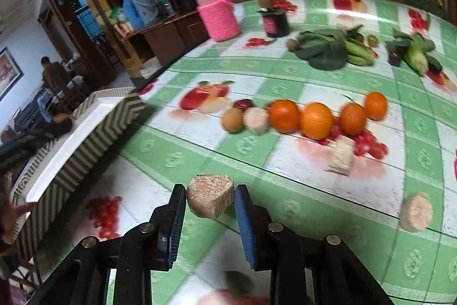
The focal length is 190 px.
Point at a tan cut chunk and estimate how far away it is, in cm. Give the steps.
Position in the image: (209, 194)
Edge pixels: (210, 174), (210, 218)
Size in pixels = 218 − 174 = 44 px
Actual size ≈ 2.8 cm
Distance = focal length × actual size / size in pixels = 190 × 2.8 / 44 = 12.1 cm
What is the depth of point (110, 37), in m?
1.85
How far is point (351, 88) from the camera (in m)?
0.19
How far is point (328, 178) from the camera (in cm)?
13.9
